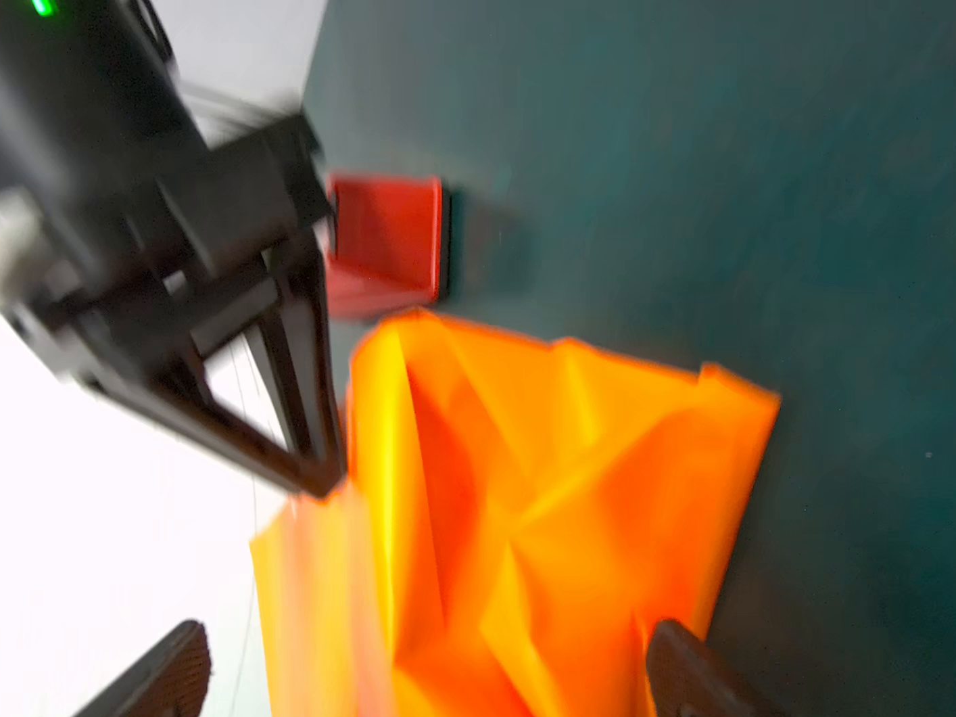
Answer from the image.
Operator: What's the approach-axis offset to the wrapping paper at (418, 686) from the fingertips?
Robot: 0.6 cm
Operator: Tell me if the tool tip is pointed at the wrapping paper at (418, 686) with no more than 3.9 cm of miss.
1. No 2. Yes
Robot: 2.
